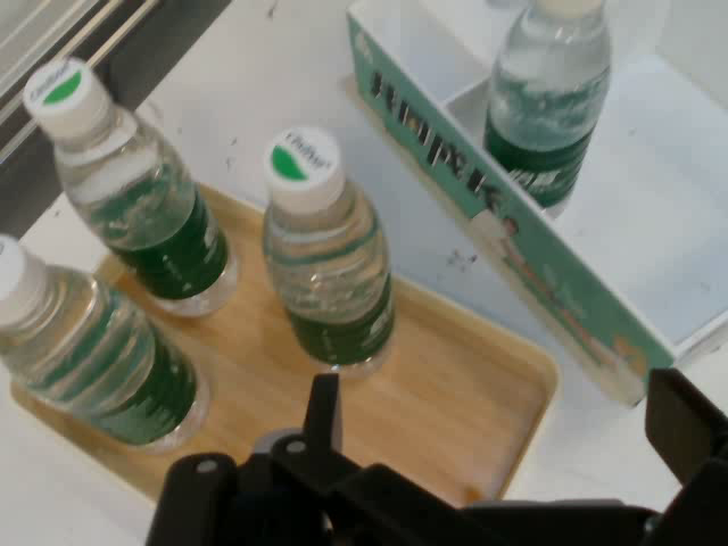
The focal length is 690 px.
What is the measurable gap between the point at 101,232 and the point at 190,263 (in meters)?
0.05

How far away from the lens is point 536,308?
0.44 meters

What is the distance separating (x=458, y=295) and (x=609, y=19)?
20.3cm

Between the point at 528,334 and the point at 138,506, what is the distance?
0.840 ft

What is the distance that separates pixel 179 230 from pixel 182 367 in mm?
77

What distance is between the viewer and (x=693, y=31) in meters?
0.47

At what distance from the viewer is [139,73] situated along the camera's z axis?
827mm

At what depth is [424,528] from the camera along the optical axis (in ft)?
0.32

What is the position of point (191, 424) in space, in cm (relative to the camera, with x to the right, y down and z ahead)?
(-10.2, 9.0, 40.8)

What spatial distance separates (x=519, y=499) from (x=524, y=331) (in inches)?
3.97

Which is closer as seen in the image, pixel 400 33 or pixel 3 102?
pixel 400 33

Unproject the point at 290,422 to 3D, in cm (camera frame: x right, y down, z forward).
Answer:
(-4.5, 9.2, 41.9)

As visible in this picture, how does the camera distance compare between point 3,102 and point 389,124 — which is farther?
point 3,102

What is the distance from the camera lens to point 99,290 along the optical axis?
31.0cm

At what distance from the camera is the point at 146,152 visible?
343 mm

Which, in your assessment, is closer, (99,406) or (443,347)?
(99,406)

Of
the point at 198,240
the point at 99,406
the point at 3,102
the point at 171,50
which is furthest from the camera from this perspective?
the point at 171,50

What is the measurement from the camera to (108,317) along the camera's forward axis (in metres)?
0.31

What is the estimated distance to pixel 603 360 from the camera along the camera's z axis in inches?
15.78

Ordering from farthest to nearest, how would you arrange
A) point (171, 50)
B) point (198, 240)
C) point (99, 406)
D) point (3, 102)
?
point (171, 50)
point (3, 102)
point (198, 240)
point (99, 406)

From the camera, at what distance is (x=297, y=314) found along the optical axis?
1.112ft

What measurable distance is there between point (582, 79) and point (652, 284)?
0.16m

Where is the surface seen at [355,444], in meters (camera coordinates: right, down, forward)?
(-0.005, 0.102, 0.408)
